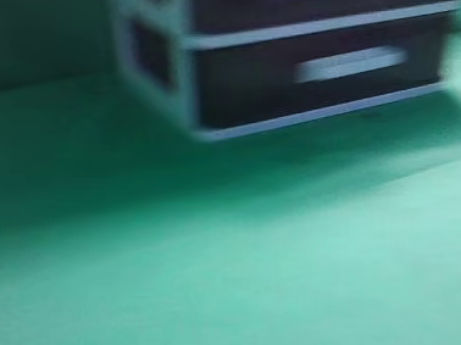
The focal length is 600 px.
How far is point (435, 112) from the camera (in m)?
0.66
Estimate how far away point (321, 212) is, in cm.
48.7
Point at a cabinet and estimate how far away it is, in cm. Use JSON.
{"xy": [190, 67], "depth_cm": 56.3}
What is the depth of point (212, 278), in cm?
41.5
